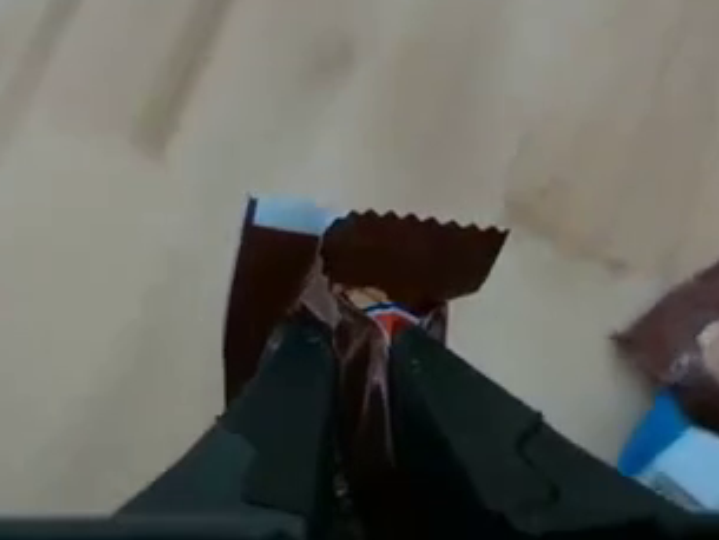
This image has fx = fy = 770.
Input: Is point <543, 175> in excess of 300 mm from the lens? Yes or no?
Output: No.
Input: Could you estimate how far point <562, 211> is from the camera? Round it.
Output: Depth: 20 cm.
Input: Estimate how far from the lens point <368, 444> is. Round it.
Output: 10 cm or so.
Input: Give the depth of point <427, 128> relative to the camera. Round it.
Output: Somewhere near 20 cm.
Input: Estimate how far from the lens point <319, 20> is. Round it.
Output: 21 cm, roughly.
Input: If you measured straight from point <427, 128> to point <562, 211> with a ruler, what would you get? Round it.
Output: I'd say 4 cm.
